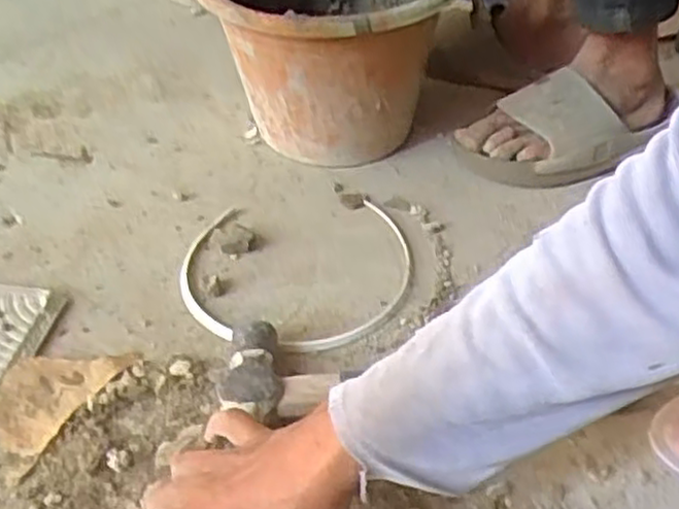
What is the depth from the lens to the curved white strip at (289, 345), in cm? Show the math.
Opposite edges: (179, 293), (415, 265)
Actual size across the view ≈ 19.6 cm
Size in pixels = √((415 − 179)² + (293 − 265)²) = 238 px
Focal length ≈ 770 px
Depth = focal length × actual size / size in pixels = 770 × 19.6 / 238 = 63.4 cm
